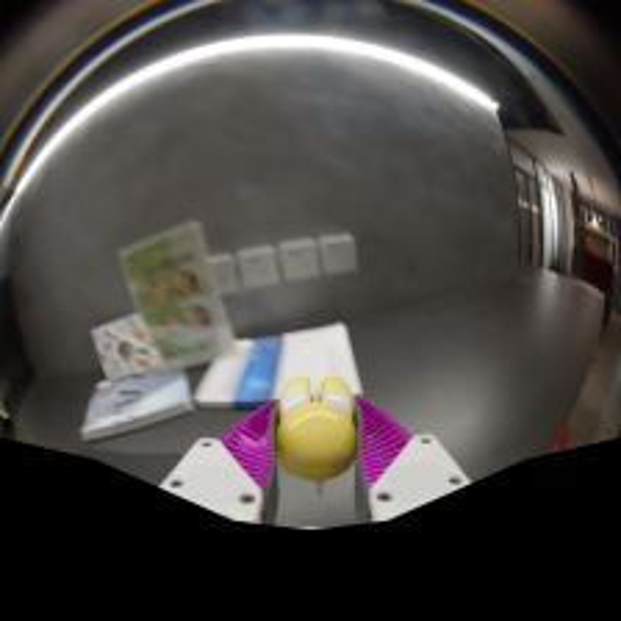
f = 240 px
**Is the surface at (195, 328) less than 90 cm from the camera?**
yes

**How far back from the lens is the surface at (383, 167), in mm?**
564 mm

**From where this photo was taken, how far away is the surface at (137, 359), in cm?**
51.9 cm

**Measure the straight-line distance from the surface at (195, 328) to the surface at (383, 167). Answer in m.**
0.639 m

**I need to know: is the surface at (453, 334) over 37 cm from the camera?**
yes

